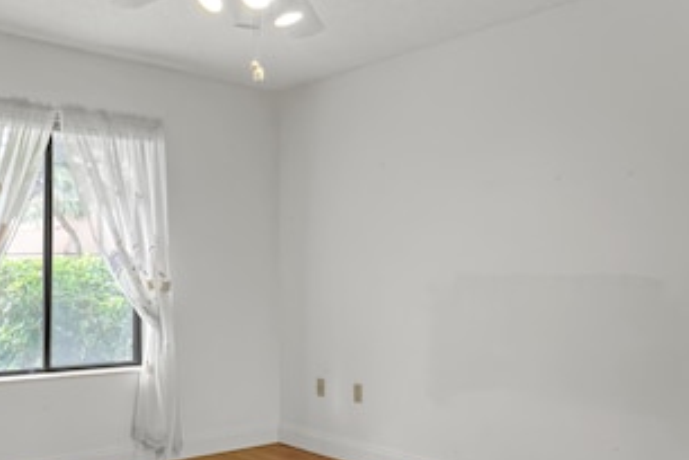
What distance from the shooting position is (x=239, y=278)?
512cm

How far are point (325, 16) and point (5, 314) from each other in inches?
98.6

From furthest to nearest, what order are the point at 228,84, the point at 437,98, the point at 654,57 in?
the point at 228,84
the point at 437,98
the point at 654,57

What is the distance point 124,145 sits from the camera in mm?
4570

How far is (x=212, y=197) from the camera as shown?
5026 mm

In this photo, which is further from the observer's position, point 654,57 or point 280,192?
point 280,192

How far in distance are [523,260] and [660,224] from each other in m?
0.74

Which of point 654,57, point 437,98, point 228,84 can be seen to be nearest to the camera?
point 654,57

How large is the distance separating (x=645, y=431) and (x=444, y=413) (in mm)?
1193

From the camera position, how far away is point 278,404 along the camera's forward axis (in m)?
5.27

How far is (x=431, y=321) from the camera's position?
14.0 feet

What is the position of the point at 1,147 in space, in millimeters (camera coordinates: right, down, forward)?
(-1953, -458, 4052)

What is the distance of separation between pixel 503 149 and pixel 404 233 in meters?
0.84

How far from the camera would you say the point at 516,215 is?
3.88 meters

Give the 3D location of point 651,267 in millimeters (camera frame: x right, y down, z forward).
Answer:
(1418, 179, 3313)

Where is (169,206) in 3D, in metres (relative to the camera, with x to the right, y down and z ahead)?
(-1.18, -0.15, 4.80)

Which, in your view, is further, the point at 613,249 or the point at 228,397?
the point at 228,397

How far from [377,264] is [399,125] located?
2.95ft

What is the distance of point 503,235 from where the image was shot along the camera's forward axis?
393 cm

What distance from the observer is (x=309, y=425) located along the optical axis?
5.01 m

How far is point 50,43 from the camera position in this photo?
4.31 meters

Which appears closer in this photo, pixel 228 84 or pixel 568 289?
pixel 568 289

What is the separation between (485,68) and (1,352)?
3.24 metres
